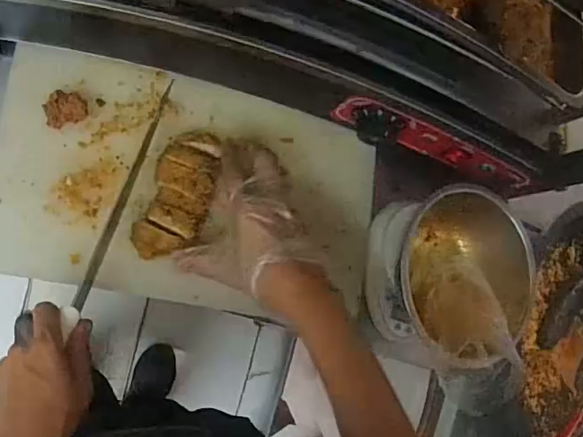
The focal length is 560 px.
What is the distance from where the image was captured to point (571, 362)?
654mm

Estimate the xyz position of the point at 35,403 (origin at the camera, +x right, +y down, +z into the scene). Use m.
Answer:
(-0.188, 0.137, 0.362)

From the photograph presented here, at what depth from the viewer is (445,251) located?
1.920ft

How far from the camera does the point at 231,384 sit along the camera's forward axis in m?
1.32

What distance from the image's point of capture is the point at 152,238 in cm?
50.0

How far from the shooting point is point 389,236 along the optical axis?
1.953 feet

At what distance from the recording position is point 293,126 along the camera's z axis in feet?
1.94

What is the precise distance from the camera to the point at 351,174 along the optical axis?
60.9 centimetres

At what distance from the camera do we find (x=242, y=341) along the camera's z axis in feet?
4.74

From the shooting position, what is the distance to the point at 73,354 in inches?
16.11
